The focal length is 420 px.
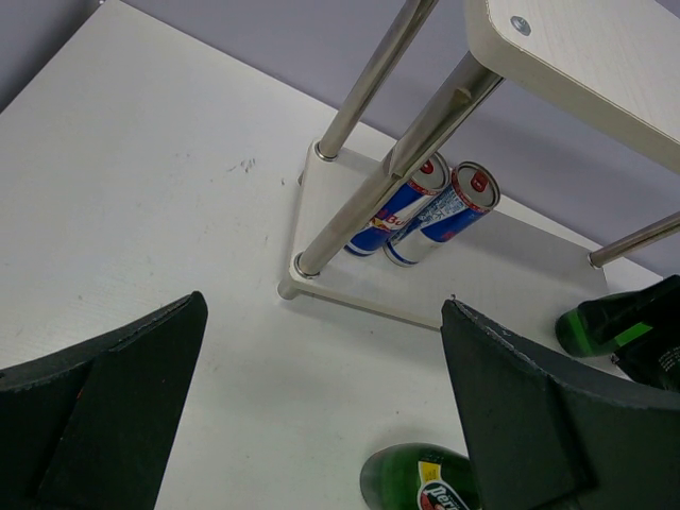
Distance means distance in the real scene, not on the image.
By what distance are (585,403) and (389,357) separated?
0.44 meters

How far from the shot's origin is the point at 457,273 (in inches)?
19.98

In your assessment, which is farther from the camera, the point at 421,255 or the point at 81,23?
the point at 81,23

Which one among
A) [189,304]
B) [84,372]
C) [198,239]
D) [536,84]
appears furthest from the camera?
[198,239]

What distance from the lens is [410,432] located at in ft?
1.52

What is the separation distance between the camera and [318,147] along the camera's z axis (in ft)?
1.66

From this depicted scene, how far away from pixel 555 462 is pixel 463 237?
489 mm

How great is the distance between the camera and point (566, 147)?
0.62 metres

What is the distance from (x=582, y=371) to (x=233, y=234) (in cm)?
42.6

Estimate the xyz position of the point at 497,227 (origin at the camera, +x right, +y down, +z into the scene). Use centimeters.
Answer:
(22.3, -4.2, 57.9)

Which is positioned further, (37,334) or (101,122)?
(101,122)

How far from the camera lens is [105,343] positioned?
97 mm

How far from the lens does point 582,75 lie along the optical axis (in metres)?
0.21

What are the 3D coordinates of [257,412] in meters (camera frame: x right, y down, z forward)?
(-0.078, 0.151, 0.402)

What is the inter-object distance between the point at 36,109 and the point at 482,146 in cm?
58.1

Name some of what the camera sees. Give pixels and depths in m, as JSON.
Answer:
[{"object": "green bottle", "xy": [420, 487], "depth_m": 0.339}, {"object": "shelf leg", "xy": [393, 170], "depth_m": 0.284}, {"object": "cans", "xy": [423, 201], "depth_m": 0.377}]

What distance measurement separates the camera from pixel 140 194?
44.4 cm

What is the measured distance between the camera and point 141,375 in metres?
0.10
